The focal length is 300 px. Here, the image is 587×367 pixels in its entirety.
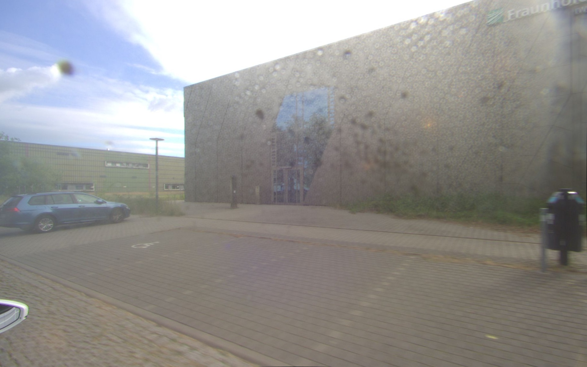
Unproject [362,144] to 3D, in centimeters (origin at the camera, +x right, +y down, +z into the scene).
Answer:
(407, -253, 1781)

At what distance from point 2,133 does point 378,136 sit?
23073mm

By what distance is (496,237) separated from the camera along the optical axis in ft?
27.7

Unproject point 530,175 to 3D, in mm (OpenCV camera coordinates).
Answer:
(10620, -602, 13441)

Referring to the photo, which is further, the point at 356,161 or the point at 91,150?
the point at 91,150

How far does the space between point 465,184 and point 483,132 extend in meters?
2.48

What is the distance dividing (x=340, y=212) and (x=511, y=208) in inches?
278

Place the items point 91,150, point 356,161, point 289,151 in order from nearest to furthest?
point 356,161 < point 289,151 < point 91,150

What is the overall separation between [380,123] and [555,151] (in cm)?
794

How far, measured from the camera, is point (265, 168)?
2188cm

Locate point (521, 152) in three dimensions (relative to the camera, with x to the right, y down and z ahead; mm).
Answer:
(10381, -1610, 13668)

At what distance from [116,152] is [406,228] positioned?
261 ft

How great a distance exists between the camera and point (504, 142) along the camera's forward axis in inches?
551

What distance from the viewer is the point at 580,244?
5429 mm

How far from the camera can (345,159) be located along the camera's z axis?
60.5 ft

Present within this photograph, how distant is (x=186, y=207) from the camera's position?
20.6 m

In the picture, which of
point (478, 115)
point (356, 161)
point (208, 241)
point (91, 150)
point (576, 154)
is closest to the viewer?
point (208, 241)

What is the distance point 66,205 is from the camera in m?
11.8

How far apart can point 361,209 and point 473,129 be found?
658 cm

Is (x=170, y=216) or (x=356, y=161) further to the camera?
(x=356, y=161)

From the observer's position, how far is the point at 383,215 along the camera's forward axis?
13726mm

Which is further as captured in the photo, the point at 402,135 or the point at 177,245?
the point at 402,135

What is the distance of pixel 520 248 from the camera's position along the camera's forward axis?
7154mm
